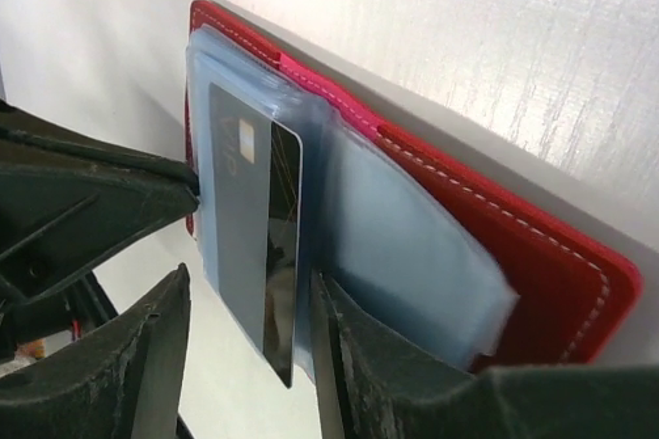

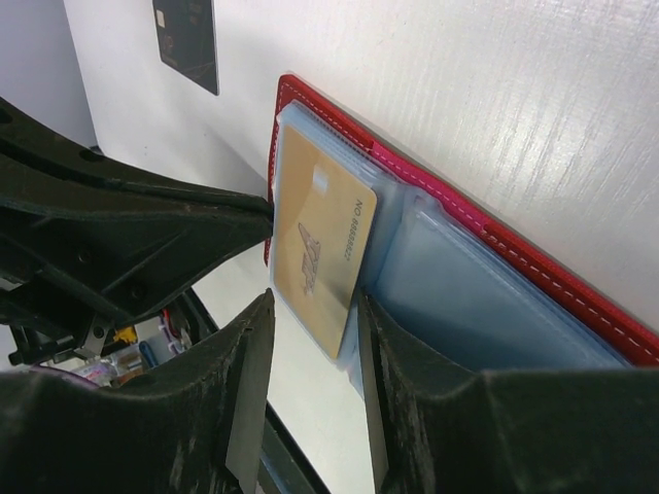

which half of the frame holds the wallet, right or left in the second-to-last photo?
right
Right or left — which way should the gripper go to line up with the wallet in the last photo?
right
